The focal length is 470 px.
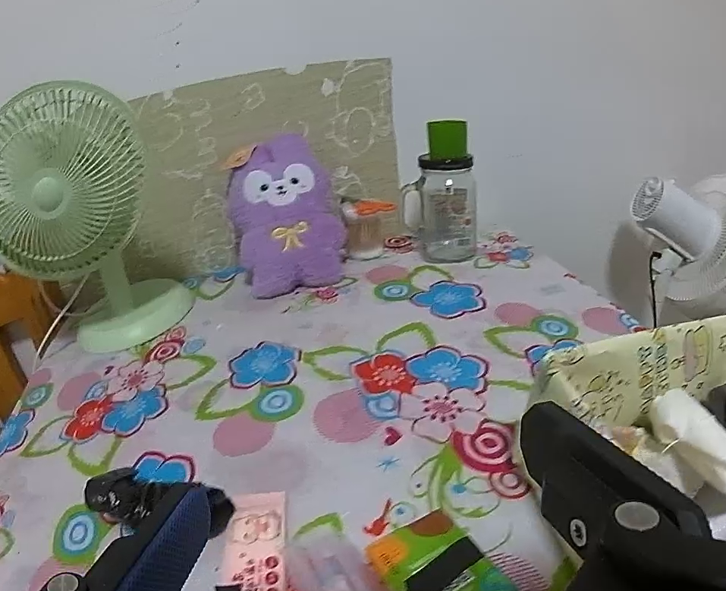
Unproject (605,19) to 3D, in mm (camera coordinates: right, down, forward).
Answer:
(414, -514, 650)

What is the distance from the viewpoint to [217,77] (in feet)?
1.922

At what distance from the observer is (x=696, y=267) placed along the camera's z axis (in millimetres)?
672

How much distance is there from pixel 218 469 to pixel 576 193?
2.467 feet

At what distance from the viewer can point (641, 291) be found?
3.010 feet

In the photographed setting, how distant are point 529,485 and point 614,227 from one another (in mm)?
727

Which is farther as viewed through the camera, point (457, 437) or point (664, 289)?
point (664, 289)

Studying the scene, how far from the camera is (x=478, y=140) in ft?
2.326

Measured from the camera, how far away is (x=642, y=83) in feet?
2.344

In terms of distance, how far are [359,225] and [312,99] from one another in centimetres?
20.2

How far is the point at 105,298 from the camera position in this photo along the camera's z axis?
0.596m

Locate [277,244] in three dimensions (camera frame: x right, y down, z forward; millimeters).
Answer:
(-105, -63, 565)

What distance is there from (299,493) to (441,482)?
0.321 feet

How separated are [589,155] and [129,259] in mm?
796

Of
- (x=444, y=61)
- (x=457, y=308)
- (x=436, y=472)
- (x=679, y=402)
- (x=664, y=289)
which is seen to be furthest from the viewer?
(x=664, y=289)

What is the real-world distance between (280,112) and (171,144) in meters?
0.162

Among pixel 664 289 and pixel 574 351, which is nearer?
pixel 574 351

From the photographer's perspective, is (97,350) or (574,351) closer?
(574,351)

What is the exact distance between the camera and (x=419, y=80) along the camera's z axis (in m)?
0.651

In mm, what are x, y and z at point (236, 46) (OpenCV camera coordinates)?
(-181, -352, 573)

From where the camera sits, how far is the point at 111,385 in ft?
1.453

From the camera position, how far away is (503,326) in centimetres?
46.3

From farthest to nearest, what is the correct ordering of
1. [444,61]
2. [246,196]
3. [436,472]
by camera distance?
[444,61] > [246,196] > [436,472]
